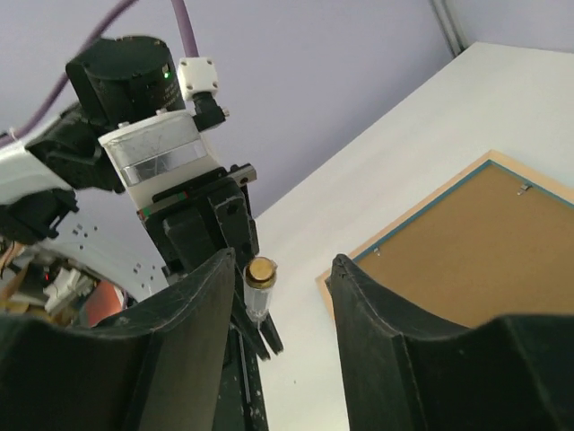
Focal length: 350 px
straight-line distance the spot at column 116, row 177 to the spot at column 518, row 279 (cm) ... 42.3
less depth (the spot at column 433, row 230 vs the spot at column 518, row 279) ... spot at column 518, row 279
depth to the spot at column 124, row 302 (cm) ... 77.9
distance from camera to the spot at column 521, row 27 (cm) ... 61.5
